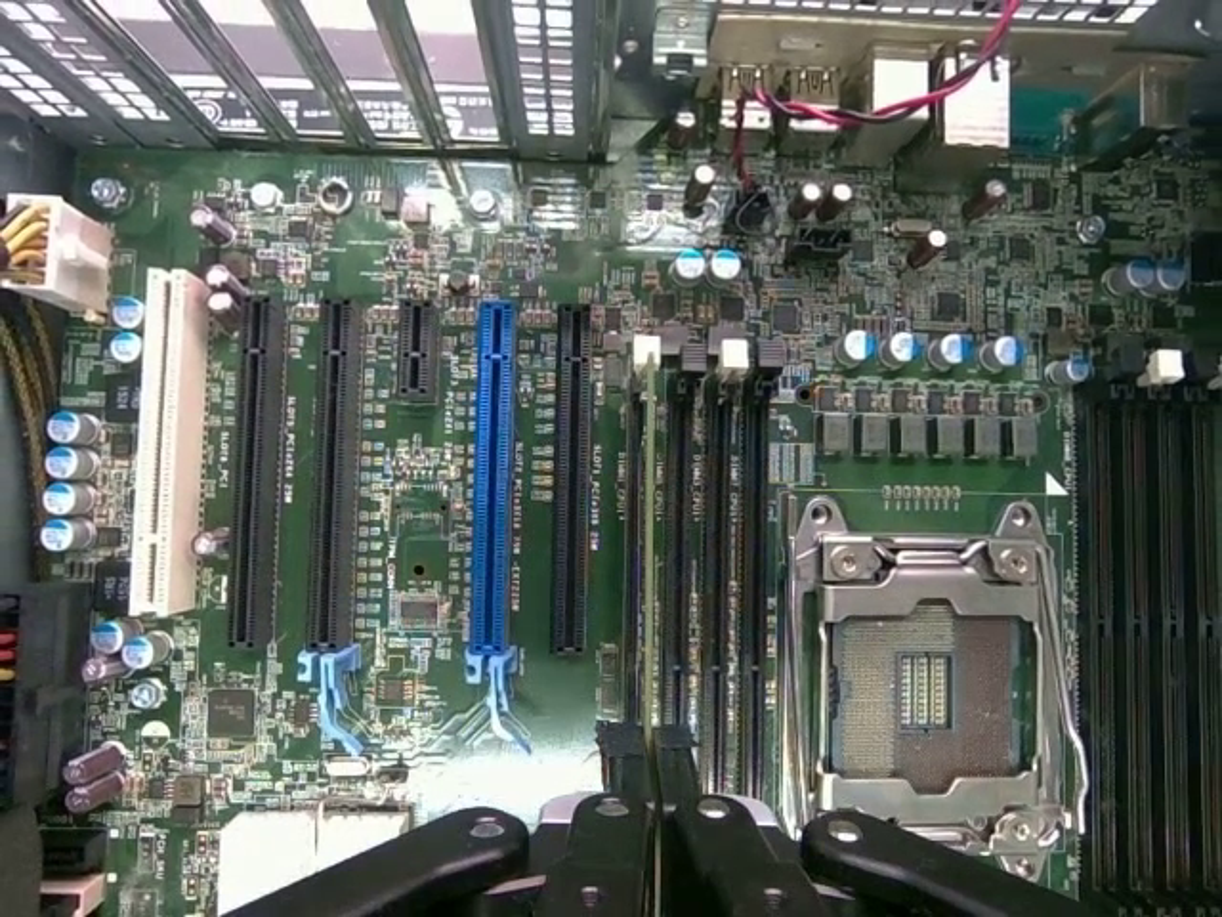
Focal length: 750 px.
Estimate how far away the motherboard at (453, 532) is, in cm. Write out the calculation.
Actual span ~ 27.2 cm
Opposite edges: (50, 534), (1075, 530)
Span in the image = sqrt((1075 - 50)**2 + (534 - 530)**2) = 1025 px
Distance from the camera = focal length * actual span / span in the image = 750 * 27.2 / 1025 = 19.9 cm
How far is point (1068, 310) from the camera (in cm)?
21.2
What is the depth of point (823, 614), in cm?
19.7
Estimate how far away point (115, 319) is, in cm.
19.2
